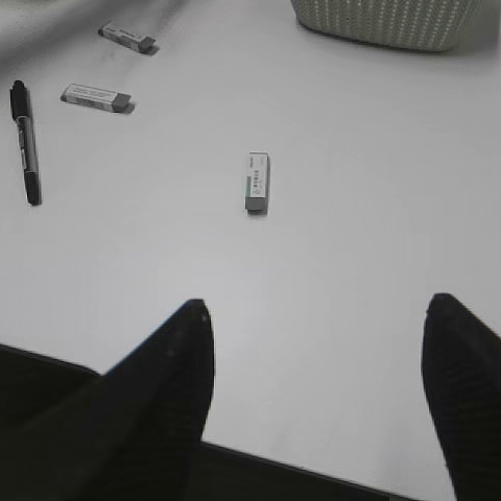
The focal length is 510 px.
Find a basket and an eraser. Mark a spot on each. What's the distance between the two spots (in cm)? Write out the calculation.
Basket: at (419, 25), depth ≈ 48.1 cm
Eraser: at (77, 94), depth ≈ 44.6 cm
Difference across the image ≈ 31.0 cm
Depth difference = 48.1 − 44.6 = 3.5 cm
Total distance = √(difference across the image² + depth difference²) = √(31.0² + 3.5²) = 31.2 cm
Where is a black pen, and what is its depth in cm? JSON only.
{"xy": [22, 114], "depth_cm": 43.2}
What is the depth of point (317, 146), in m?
0.440
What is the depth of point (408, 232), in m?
0.396
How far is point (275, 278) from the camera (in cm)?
36.9
